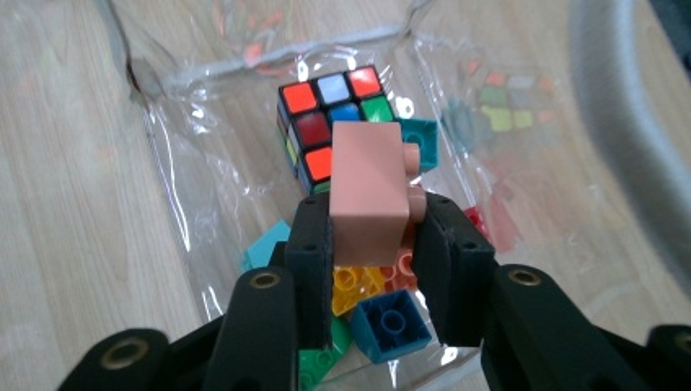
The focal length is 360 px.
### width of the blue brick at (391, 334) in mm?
38

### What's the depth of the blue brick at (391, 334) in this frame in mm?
188

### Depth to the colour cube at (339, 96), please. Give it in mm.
189

